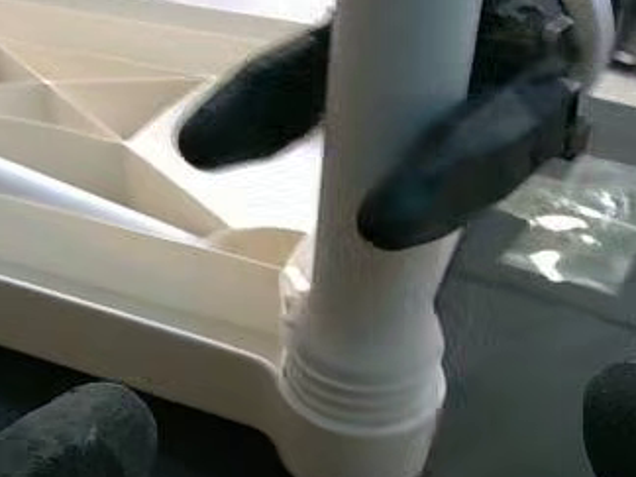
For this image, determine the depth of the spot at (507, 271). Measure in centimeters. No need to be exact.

About 42cm.

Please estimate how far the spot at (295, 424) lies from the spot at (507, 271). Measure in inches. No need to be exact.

About 7in.

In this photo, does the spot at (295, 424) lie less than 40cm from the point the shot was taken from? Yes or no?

Yes.

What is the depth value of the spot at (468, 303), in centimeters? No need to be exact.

About 40cm.

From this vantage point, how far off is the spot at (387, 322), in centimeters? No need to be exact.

About 25cm.

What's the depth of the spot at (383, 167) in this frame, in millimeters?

About 216mm.

